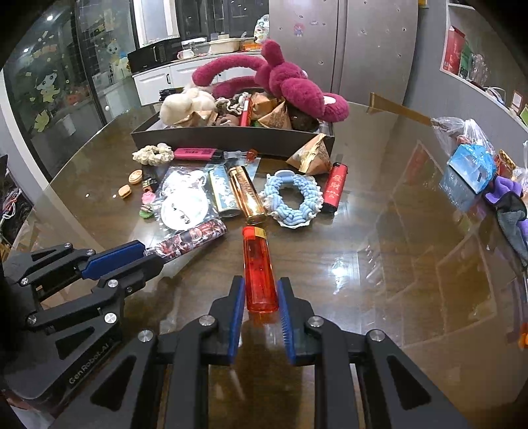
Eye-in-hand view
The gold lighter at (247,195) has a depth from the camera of twenty centimetres.
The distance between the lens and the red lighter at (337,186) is twenty-one centimetres.
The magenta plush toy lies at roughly twenty-three centimetres from the camera.
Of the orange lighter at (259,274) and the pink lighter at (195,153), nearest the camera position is the orange lighter.
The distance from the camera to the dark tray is twenty-five centimetres.
